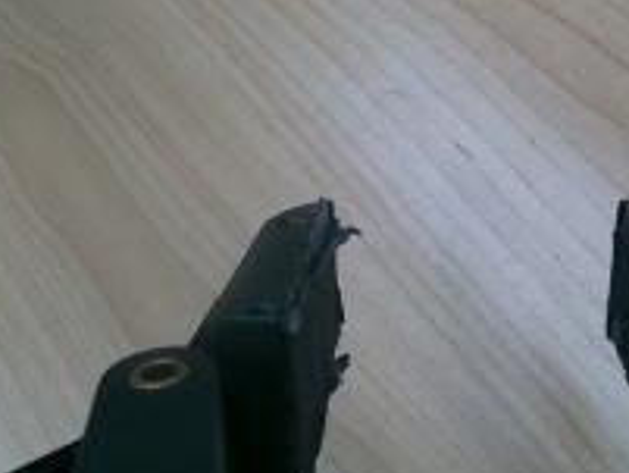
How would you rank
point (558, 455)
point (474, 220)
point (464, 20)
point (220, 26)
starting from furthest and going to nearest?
point (220, 26), point (464, 20), point (474, 220), point (558, 455)

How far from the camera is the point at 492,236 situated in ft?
0.514

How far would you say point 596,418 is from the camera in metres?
0.135

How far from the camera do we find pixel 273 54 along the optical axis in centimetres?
19.5

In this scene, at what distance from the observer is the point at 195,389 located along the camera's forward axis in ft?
0.227

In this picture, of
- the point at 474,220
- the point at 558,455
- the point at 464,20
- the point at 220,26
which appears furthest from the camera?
the point at 220,26

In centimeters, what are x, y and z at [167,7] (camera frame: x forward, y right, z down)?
(21.3, -4.4, -6.9)

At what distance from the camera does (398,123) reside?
0.176 metres

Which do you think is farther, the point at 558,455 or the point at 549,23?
the point at 549,23

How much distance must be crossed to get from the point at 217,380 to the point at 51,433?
4.53 inches

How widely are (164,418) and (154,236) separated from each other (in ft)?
0.396

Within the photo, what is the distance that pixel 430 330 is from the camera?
153 mm

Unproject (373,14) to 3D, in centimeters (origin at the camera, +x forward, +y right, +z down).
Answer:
(19.2, 1.7, -6.3)

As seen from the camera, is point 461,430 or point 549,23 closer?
point 461,430

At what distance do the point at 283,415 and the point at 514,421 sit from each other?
82 mm

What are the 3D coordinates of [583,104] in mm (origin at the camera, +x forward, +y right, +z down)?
(163, 68, -33)

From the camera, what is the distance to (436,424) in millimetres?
144

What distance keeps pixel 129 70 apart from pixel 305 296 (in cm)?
14.9

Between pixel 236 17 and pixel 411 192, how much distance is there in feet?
0.265

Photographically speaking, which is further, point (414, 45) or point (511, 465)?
point (414, 45)

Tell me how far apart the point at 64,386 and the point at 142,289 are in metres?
0.028

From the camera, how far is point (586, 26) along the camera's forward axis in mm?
172

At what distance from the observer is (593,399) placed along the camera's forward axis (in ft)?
0.448
